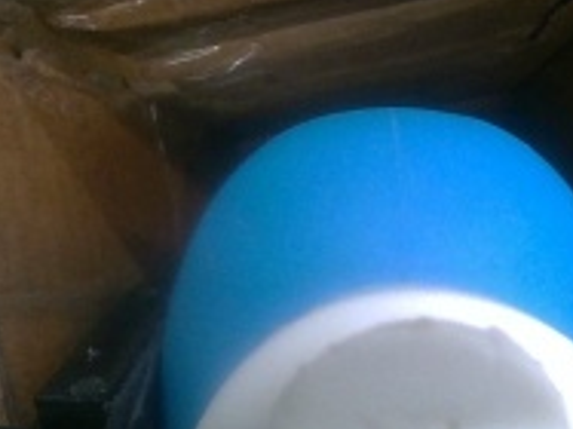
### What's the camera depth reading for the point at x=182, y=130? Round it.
roughly 14 centimeters

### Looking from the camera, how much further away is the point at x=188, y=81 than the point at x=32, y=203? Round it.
roughly 5 centimeters

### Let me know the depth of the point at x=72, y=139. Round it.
roughly 10 centimeters

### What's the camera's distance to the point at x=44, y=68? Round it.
roughly 10 centimeters

